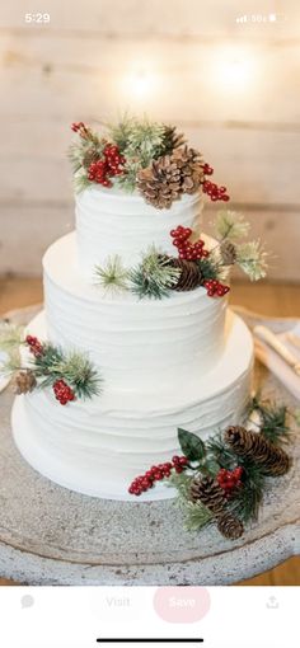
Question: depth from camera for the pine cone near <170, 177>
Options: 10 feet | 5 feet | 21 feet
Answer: 5 feet

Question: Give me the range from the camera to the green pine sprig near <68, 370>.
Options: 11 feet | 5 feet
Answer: 5 feet

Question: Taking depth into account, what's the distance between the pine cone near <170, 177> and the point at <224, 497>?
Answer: 1 foot

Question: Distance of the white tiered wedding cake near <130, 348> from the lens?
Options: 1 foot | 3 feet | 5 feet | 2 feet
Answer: 5 feet

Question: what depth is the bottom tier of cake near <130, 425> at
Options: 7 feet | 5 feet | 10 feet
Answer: 5 feet

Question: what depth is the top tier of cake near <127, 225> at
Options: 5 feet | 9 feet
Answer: 5 feet

